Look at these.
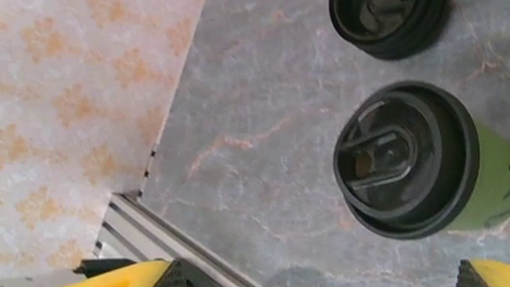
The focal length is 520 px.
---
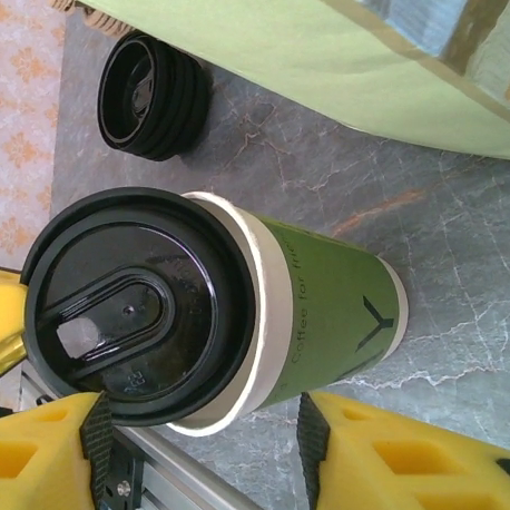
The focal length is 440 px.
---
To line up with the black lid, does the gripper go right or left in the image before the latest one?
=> right
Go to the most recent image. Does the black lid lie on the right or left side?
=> left
